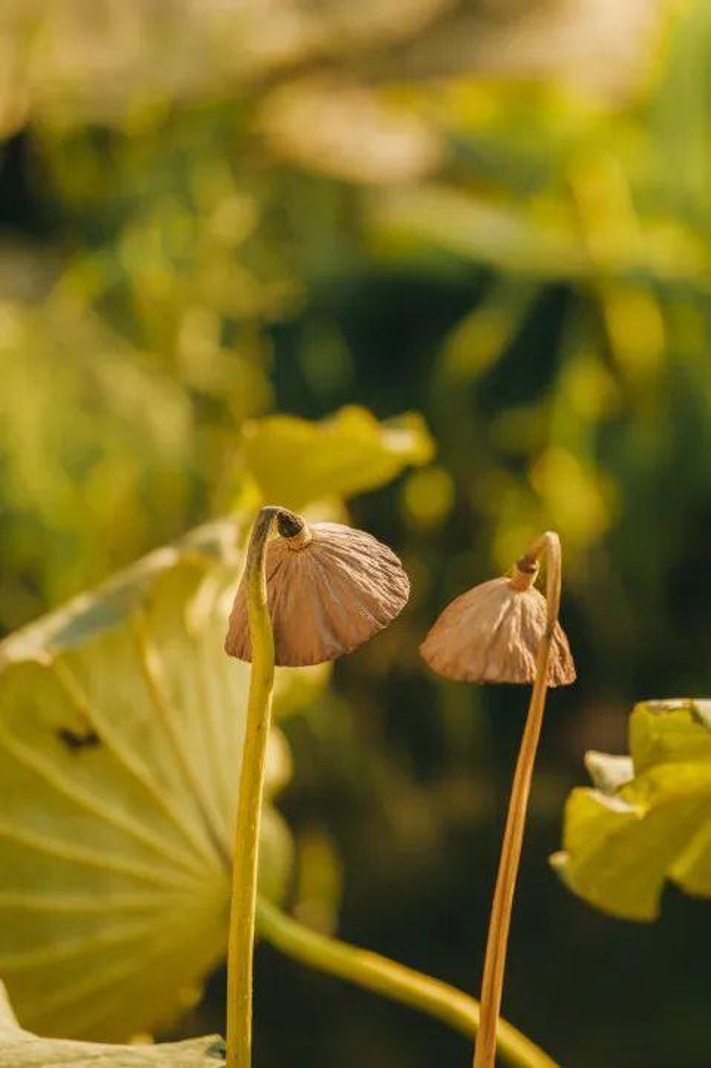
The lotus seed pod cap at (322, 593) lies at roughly 94.7 cm from the camera.
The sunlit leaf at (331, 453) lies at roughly 149.4 cm from the camera.
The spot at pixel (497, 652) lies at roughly 95.0 cm from the camera.
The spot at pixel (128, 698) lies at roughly 142.1 cm from the camera.
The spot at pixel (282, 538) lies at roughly 98.0 cm from the camera.
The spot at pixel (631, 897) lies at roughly 123.2 cm from the camera.
